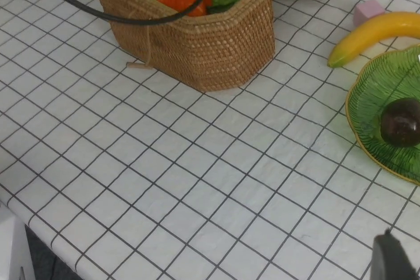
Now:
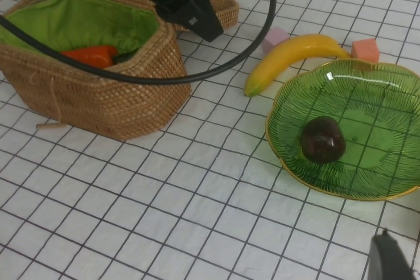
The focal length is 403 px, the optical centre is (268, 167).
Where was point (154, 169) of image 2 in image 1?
[228, 124]
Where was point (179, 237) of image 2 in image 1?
[243, 193]
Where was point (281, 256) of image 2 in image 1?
[340, 230]
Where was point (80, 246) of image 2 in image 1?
[151, 183]
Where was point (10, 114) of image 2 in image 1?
[102, 49]
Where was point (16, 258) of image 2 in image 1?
[92, 184]
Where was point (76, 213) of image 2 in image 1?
[151, 152]
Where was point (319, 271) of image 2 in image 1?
hidden
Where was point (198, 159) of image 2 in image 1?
[272, 122]
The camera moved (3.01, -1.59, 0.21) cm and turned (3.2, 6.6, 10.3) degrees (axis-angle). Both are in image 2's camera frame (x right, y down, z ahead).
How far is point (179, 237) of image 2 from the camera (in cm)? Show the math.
In image 1: (243, 193)
Lens distortion: small
Without the rotation = (243, 193) rotated by (-3.2, -6.6, -10.3) degrees = (203, 224)
Disparity in x = 203 − 179 = 24 px
Pixels from centre = 203 − 268 = -65 px
Depth = (focal length × move right − pixels from centre × move ahead) ÷ disparity = (403 × 3.01 − (-65) × 0.21) ÷ 24 = (1213.03 − (-13.65)) ÷ 24 = 1226.68 ÷ 24 = 51.1 cm
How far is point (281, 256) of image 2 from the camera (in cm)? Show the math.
In image 1: (340, 230)
Lens distortion: small
Without the rotation = (340, 230) rotated by (-3.2, -6.6, -10.3) degrees = (306, 242)
Disparity in x = 306 − 281 = 25 px
Pixels from centre = 306 − 268 = 38 px
Depth = (focal length × move right − pixels from centre × move ahead) ÷ disparity = (403 × 3.01 − 38 × 0.21) ÷ 25 = (1213.03 − 7.98) ÷ 25 = 1205.05 ÷ 25 = 48.2 cm
